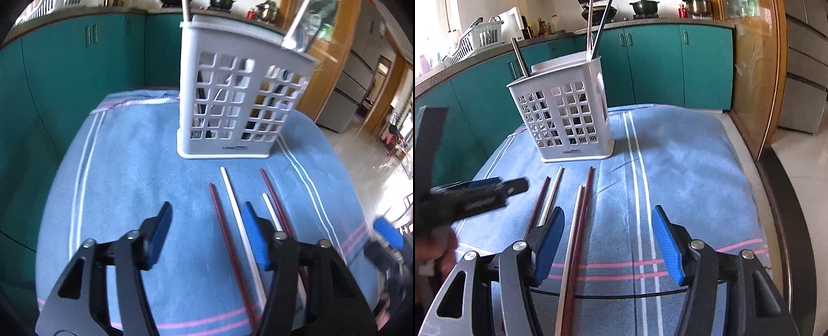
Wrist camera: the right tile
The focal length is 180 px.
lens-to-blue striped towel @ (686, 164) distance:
256 millimeters
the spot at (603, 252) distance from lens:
178 millimeters
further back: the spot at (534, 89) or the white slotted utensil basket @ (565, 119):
The white slotted utensil basket @ (565, 119)
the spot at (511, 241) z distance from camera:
194 millimeters
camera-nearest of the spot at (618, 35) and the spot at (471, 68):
The spot at (471, 68)
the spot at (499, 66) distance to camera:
600 millimeters
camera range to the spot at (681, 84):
1271 millimeters
